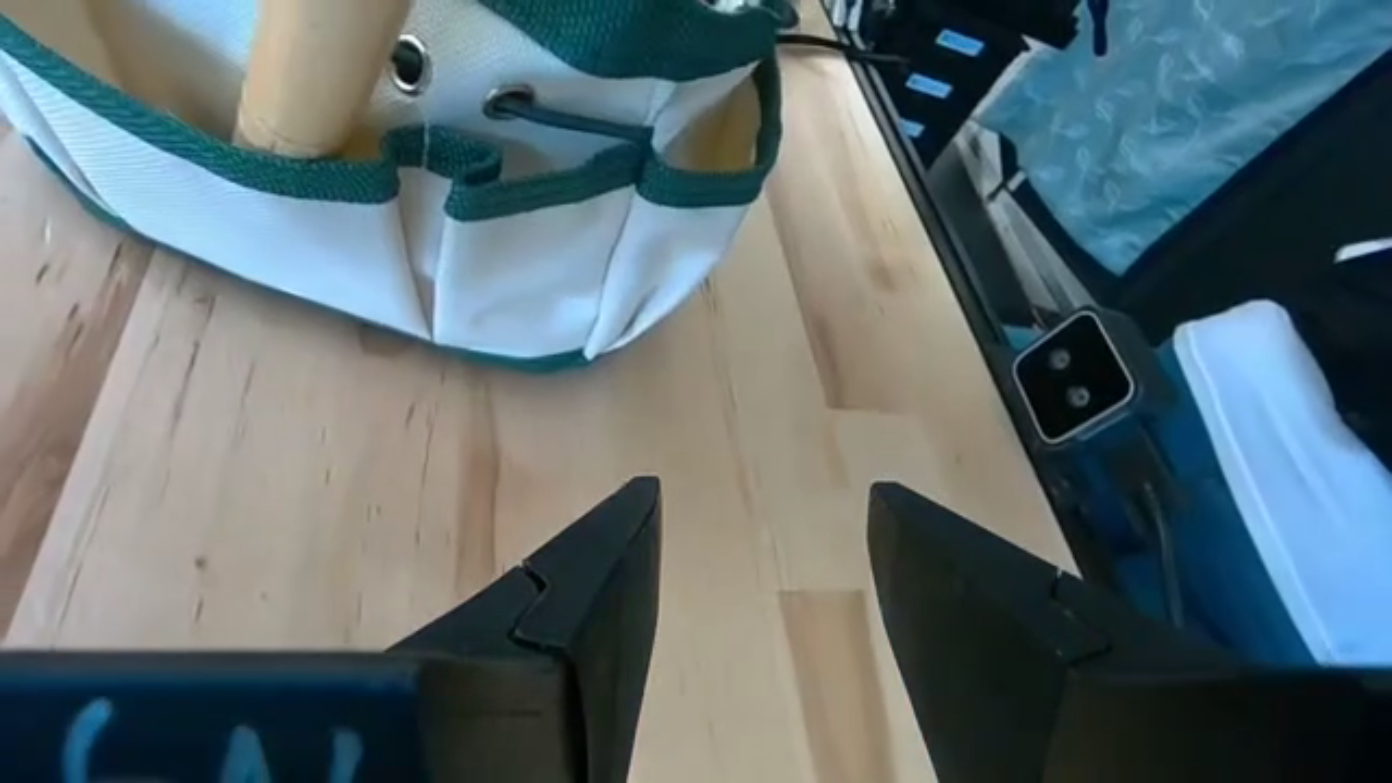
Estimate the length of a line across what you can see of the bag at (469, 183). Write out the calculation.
Real span ≈ 17.7 cm
Opposite edges: (70, 183), (762, 183)
Span in the image = 762 − 70 = 692 px
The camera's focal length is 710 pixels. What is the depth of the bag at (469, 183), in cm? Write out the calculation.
Depth = focal length × real span ÷ span in the image = 710 × 17.7 ÷ 692 = 18.2 cm
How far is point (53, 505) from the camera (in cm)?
16.1
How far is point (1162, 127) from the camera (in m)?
1.87
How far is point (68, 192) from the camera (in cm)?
20.5
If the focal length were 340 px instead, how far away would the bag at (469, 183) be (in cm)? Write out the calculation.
Depth = focal length × real span ÷ span in the image = 340 × 17.7 ÷ 692 = 8.7 cm
